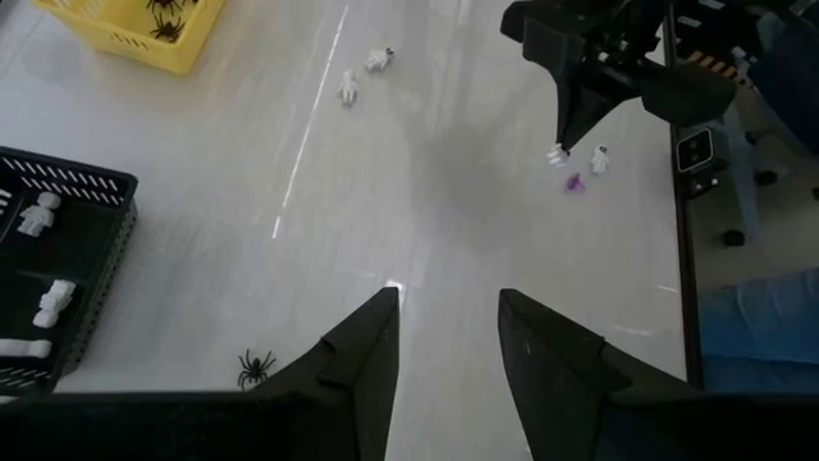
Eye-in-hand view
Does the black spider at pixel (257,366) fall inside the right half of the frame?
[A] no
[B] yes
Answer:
A
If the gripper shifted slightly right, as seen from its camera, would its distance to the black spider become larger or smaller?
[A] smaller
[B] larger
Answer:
B
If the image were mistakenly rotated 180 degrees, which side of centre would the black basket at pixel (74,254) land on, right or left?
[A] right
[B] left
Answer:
A
